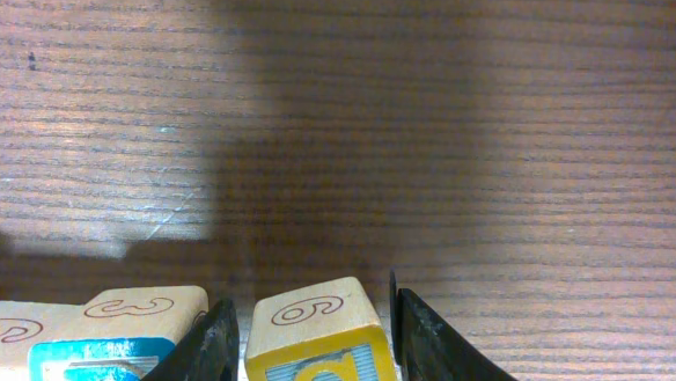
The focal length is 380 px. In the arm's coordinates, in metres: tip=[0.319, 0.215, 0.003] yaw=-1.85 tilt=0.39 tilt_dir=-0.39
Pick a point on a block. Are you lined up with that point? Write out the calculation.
Block: pixel (317, 354)
Where the gripper would land: (307, 329)
Gap right in the image ~ 0.001 m
Gap up in the image ~ 0.002 m
Image right, in the arm's axes = (cos(yaw), sin(yaw)) = (cos(-1.85), sin(-1.85)) = (-0.276, -0.961)
Image up, in the arm's axes = (-sin(yaw), cos(yaw)) = (0.961, -0.276)
Move = gap right * image right + gap up * image up = 0.001 * (-0.276, -0.961) + 0.002 * (0.961, -0.276) = (0.002, -0.002) m
Goal = tip + move = (0.319, 0.215) + (0.002, -0.002) = (0.321, 0.213) m
Distance to move = sqrt(0.002**2 + (-0.002)**2) = 0.003 m
Lined up (within 0.02 m)? 0.003 < 0.02, so yes
